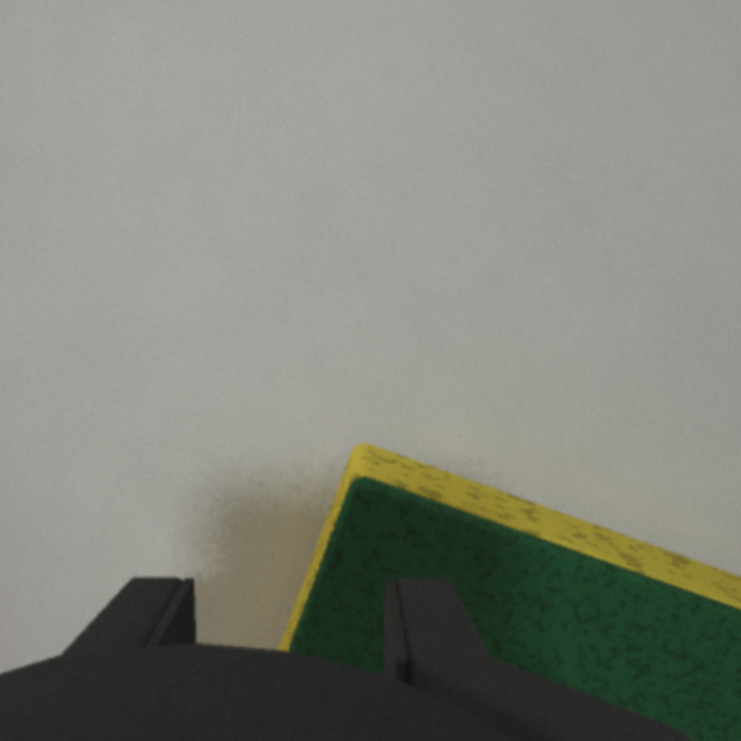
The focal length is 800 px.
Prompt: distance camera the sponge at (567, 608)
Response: 15.9 cm

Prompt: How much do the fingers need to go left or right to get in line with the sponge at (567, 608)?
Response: 5.4 cm right

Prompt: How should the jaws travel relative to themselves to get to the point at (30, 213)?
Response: 6.4 cm left / 7.7 cm up / 6.1 cm forward

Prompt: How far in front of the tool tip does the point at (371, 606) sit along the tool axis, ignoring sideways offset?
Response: 2.0 cm

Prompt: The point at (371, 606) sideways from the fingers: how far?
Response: 1.5 cm right

